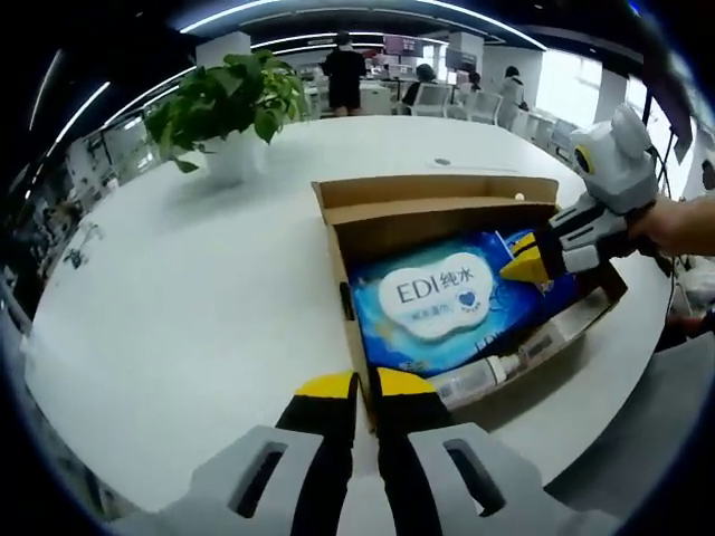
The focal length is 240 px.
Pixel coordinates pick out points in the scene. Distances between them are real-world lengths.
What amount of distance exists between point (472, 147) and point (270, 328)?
2.385 feet

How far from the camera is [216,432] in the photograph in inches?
5.65

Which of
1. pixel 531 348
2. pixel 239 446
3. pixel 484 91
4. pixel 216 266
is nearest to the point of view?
pixel 239 446

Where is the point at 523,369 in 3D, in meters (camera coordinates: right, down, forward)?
(0.148, 0.097, 0.171)

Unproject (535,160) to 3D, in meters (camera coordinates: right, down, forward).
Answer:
(0.618, -0.388, 0.633)

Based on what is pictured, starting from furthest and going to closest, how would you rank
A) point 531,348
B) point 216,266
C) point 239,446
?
point 216,266
point 531,348
point 239,446

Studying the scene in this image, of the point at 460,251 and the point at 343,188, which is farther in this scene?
the point at 343,188

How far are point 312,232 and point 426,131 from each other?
0.651 metres

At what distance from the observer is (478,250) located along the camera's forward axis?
0.729 ft

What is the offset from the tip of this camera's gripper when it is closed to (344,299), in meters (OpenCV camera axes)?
(-0.012, -0.028, 0.031)

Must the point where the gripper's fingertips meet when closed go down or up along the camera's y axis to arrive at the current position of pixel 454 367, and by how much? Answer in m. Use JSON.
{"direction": "down", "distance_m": 0.032}

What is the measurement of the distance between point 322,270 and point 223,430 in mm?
211

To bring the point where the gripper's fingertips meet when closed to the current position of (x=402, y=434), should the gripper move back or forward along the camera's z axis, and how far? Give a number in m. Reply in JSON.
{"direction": "back", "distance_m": 0.069}

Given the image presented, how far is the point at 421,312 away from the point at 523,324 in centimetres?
10.2

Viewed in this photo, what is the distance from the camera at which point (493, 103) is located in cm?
218.8

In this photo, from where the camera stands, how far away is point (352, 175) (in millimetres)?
452

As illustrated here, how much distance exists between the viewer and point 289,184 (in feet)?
1.426

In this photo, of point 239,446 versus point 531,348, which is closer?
point 239,446

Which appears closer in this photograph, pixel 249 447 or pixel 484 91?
pixel 249 447

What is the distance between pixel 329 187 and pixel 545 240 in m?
0.279

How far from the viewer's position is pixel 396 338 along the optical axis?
0.182 metres

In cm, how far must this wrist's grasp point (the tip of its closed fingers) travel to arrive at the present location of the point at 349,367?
8.6

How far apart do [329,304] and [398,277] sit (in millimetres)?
81

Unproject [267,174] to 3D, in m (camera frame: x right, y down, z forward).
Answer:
(-0.225, -0.209, 0.477)

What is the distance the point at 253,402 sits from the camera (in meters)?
0.171

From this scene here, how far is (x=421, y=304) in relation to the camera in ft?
0.659

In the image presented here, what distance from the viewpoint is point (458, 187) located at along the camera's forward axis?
1.179 ft
